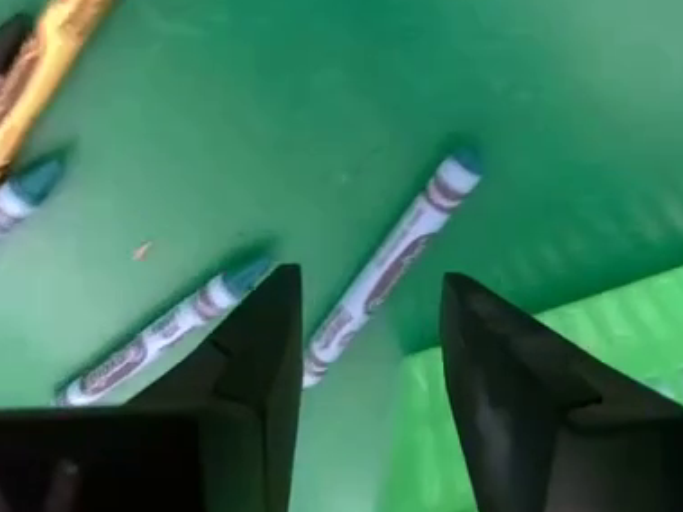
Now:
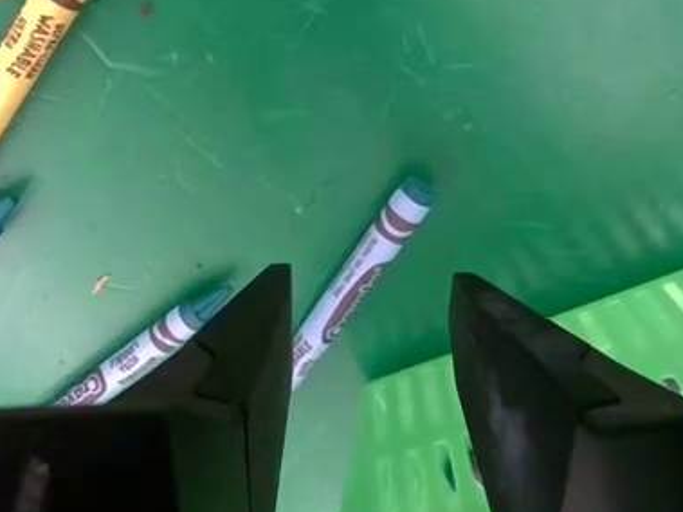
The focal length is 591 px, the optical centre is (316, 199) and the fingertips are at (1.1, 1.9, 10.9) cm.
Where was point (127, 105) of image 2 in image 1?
[174, 67]
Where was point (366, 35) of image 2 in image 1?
out of view
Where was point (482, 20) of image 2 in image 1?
out of view
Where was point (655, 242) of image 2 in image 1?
out of view
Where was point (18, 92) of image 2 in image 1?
[69, 52]
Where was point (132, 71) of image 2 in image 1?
[181, 31]
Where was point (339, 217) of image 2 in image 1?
[385, 185]
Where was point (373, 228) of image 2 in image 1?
[421, 197]
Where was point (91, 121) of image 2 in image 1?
[138, 83]
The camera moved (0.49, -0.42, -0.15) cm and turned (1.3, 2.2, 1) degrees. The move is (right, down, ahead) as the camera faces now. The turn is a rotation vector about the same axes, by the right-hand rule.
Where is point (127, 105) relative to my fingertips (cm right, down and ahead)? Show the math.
Match in image 1: (174, 67)
Lens distortion: small
Without the rotation = (174, 67) rotated by (-1.3, -2.2, -1) degrees = (148, 82)
Shift in y = 82 − 105 = -23 px
Pixels from centre = 82 − 199 = -117 px
Depth = (focal length × move down − pixels from centre × move ahead) ÷ shift = (591 × (-0.42) − (-117) × (-0.15)) ÷ (-23) = (-248.22 − 17.55) ÷ (-23) = -265.77 ÷ (-23) = 11.6 cm
Right of the camera = (x − centre x) × depth ÷ focal length = (127 − 316) × 11.6 ÷ 591 = -3.7 cm
Down from the camera = (y − centre y) × depth ÷ focal length = (105 − 199) × 11.6 ÷ 591 = -1.8 cm
From the fingertips = (right, down, depth) − fingertips = (-3.7, -1.8, 11.6) − (1.1, 1.9, 10.9) = (-4.8, -3.7, 0.7) cm
Between the fingers? no
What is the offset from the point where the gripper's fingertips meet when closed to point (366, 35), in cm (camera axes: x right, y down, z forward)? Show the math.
Match in image 1: out of view, so can't triangulate
Estimated depth ≈ 11.3 cm
Right of the camera = (x − centre x) × depth ÷ focal length = (366 − 316) × 11.3 ÷ 591 = 1.0 cm
Down from the camera = (y − centre y) × depth ÷ focal length = (35 − 199) × 11.3 ÷ 591 = -3.1 cm
From the fingertips = (right, down, depth) − fingertips = (1.0, -3.1, 11.3) − (1.1, 1.9, 10.9) = (-0.1, -5.0, 0.4) cm
Between the fingers? no
